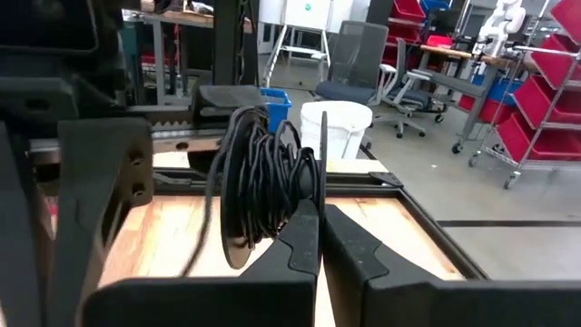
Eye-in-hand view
What's the camera depth reading for the black spool near 263,190?

About 12.1 cm.

From where the camera sits, does the surface at 280,185 lie nearer than the surface at 164,298? Write 1 for yes and 0 for no.

0

For the log: distance between the black spool near 263,190 and the surface at 129,163?

About 5.7 cm.

Need the camera-distance difference: the surface at 141,174 minus the surface at 44,232.

About 2.9 cm.

